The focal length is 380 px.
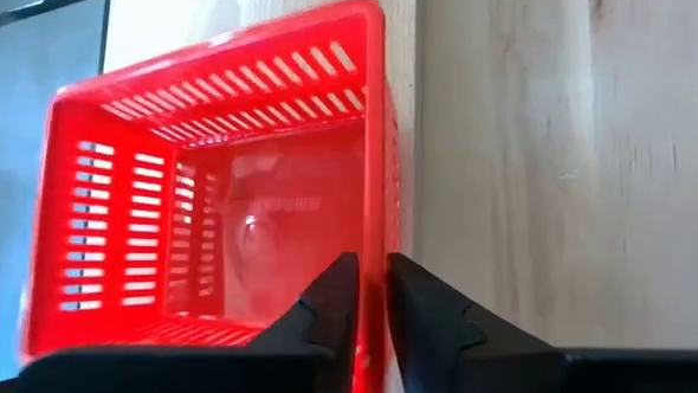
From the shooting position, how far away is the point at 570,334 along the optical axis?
169mm

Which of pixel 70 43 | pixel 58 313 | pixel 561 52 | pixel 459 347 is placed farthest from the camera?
pixel 70 43

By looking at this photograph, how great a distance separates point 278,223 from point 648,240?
0.17 metres

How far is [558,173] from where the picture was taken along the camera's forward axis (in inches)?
7.07

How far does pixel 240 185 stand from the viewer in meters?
0.20

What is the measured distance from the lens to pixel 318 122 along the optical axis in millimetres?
185

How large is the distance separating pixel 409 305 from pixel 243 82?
0.12 metres

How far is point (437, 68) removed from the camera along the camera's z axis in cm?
20.8

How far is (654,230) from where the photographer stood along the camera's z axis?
16.3 cm

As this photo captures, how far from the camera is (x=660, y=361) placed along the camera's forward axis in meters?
0.04

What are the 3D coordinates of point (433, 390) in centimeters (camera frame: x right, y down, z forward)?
(1.5, 3.5, 6.8)

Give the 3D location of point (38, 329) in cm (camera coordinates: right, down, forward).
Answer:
(-12.8, 5.5, 15.4)

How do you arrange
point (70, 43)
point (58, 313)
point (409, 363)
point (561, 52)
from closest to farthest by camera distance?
point (409, 363)
point (58, 313)
point (561, 52)
point (70, 43)

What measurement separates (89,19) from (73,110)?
6.695ft

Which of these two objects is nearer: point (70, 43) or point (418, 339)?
point (418, 339)

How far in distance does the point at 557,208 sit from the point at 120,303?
0.21 m

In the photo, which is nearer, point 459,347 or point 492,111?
point 459,347

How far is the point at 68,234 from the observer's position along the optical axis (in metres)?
0.17

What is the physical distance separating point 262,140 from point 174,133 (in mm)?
47

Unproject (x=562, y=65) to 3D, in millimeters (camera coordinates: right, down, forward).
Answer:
(102, -63, 185)

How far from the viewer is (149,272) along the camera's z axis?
200 millimetres

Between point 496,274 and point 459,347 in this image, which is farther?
point 496,274

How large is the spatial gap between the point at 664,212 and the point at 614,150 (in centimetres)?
3.2
